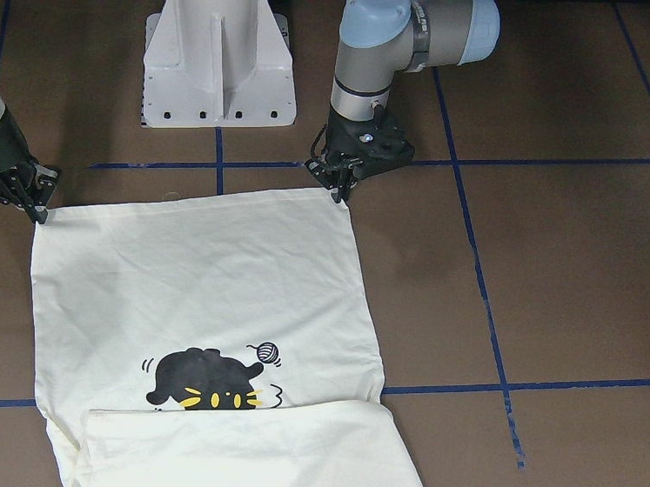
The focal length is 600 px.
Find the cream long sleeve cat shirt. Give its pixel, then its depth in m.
(229, 450), 0.798 m
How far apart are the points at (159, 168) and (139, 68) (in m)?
0.222
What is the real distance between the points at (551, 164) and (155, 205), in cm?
67.6
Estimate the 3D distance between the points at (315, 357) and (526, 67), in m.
0.727
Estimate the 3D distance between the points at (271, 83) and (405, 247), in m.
0.388
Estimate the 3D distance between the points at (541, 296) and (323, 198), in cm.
37.1
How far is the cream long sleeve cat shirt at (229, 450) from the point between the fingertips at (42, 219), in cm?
42.3
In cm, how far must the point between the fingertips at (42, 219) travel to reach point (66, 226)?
4.1
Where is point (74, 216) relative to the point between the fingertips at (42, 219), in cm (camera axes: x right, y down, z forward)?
3.2, -1.3, 4.5
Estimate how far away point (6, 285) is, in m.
0.888
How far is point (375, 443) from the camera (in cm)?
78.5
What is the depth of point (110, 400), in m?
0.817
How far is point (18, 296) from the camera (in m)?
0.881
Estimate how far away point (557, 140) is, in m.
1.062
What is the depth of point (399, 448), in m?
0.785
